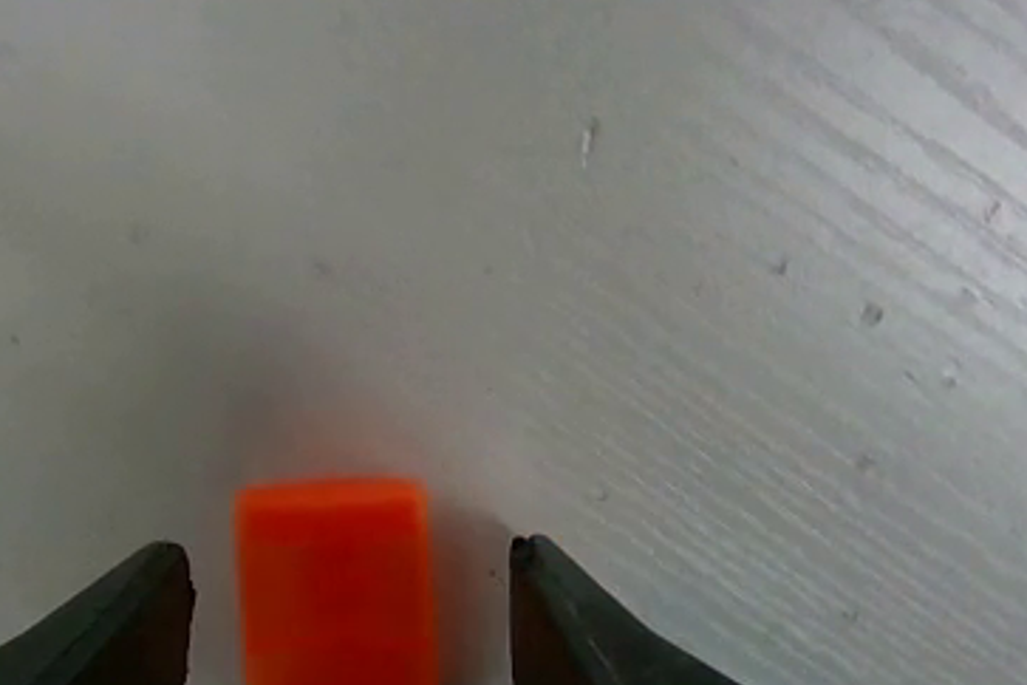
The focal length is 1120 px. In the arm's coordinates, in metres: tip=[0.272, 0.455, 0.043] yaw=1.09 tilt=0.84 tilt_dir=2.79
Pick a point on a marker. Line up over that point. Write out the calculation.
Marker: pixel (338, 609)
Spot straight below the gripper: (348, 563)
Error right in the image ≈ 0.001 m
Error up in the image ≈ -0.005 m
Image right, in the arm's axes = (cos(yaw), sin(yaw)) = (cos(1.09), sin(1.09)) = (0.462, 0.887)
Image up, in the arm's axes = (-sin(yaw), cos(yaw)) = (-0.887, 0.462)
Move = error right · image right + error up · image up = 0.001 · (0.462, 0.887) + (-0.005) · (-0.887, 0.462) = (0.005, -0.001) m
Goal = tip + move = (0.272, 0.455) + (0.005, -0.001) = (0.277, 0.454) m
Distance to move = √(0.005² + (-0.001)²) = 0.005 m
Already lined up (within 0.02 m)? 0.005 < 0.02, so yes
